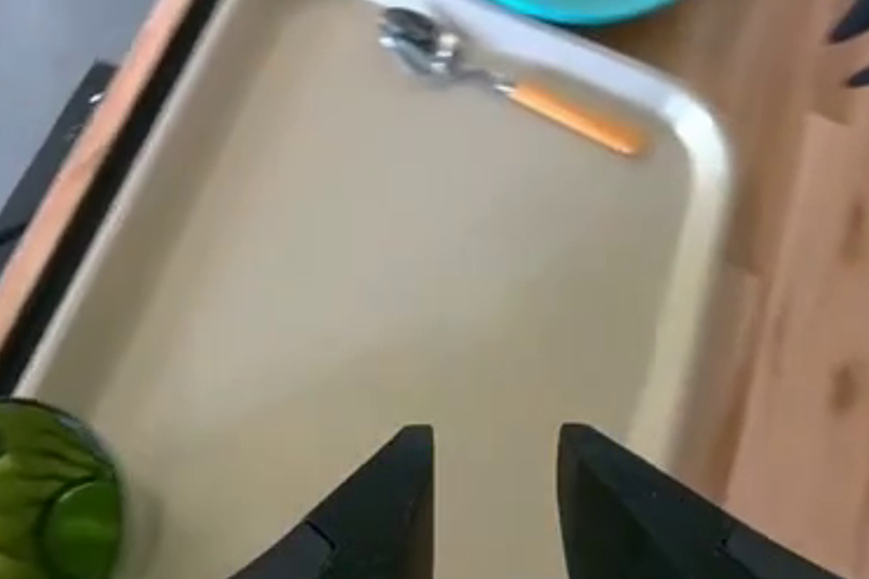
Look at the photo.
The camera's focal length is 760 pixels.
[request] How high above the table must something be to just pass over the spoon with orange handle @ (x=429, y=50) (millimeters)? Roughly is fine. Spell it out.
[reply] twenty-one millimetres
